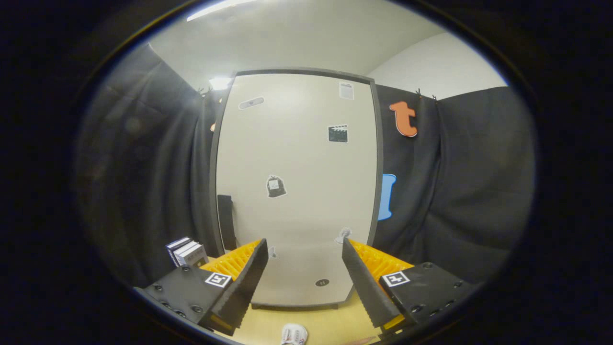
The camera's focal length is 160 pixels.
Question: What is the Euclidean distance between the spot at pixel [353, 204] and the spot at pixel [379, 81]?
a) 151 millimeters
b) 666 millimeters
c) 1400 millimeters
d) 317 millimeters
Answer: c

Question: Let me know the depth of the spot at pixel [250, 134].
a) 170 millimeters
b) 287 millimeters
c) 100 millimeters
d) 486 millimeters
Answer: b

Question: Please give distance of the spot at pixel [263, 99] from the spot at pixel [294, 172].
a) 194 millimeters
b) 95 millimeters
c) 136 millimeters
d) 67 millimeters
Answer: a

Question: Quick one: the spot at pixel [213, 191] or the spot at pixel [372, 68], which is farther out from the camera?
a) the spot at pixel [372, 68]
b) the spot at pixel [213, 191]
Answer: a

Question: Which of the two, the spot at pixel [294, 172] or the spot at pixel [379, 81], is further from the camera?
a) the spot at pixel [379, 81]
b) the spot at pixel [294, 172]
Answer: a

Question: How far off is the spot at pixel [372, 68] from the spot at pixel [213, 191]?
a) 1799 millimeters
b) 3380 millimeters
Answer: a

